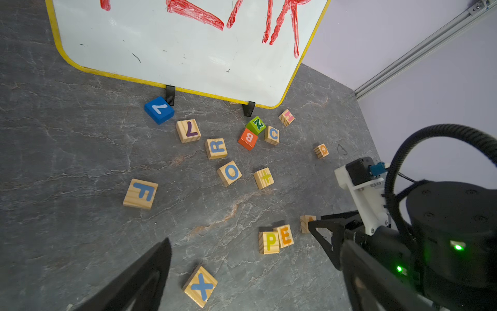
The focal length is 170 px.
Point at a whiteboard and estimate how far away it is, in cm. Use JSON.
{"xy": [121, 39], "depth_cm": 22.8}
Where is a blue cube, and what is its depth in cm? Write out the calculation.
Position in the image: (159, 110)
Edge pixels: (151, 117), (166, 103)
Apparent size = sqrt((166 - 151)**2 + (117 - 103)**2) = 21 px
Real size ~ 3.1 cm
Distance from the camera = focal length * real size / apparent size = 170 * 3.1 / 21 = 25.1 cm
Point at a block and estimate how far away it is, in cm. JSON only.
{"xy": [140, 195], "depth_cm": 21.7}
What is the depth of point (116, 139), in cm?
23.8
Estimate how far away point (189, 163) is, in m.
0.28
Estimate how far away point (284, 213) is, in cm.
33.8
